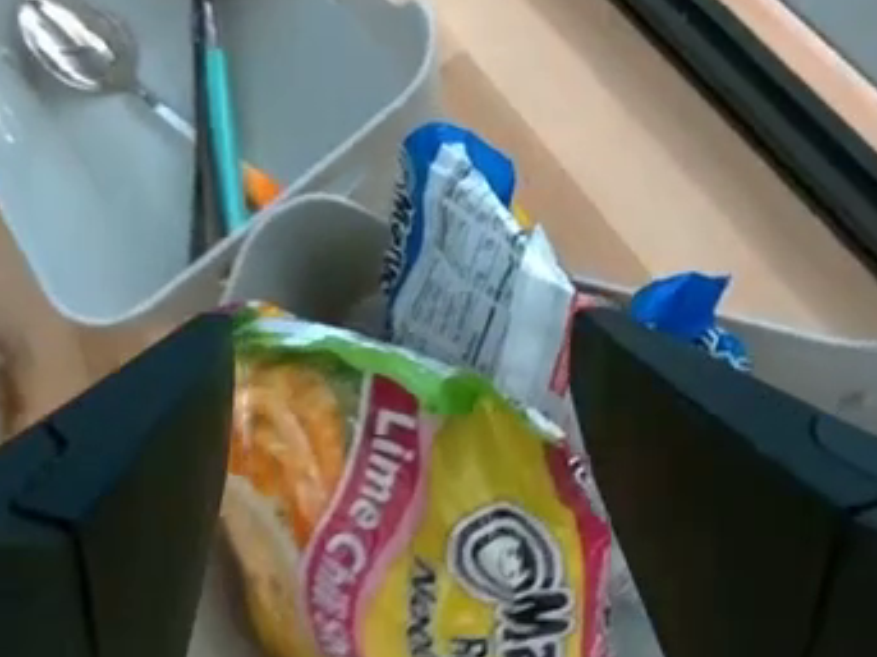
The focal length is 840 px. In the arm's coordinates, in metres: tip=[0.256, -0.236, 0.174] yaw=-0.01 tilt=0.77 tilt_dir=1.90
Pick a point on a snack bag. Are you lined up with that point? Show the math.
Snack bag: pixel (423, 538)
Spot straight below the gripper: (491, 413)
Error right in the image ≈ -0.017 m
Error up in the image ≈ -0.023 m
Image right, in the arm's axes = (cos(yaw), sin(yaw)) = (cos(-0.01), sin(-0.01)) = (1.000, -0.010)
Image up, in the arm's axes = (-sin(yaw), cos(yaw)) = (0.010, 1.000)
Move = error right · image right + error up · image up = -0.017 · (1.000, -0.010) + (-0.023) · (0.010, 1.000) = (-0.017, -0.023) m
New position = tip + move = (0.256, -0.236) + (-0.017, -0.023) = (0.239, -0.259) m
Distance to move = √((-0.017)² + (-0.023)²) = 0.029 m
Lined up (within 0.02 m)? 0.029 ≥ 0.02, so no
